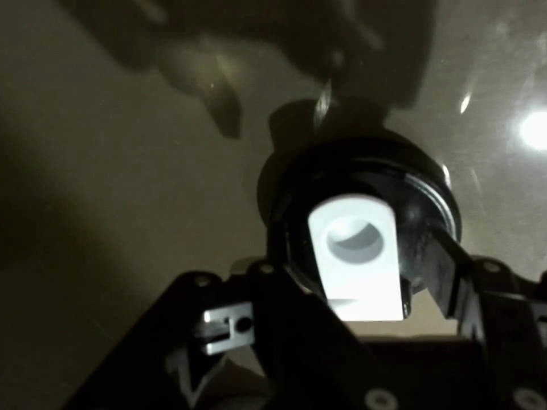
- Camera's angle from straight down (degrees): 37 degrees
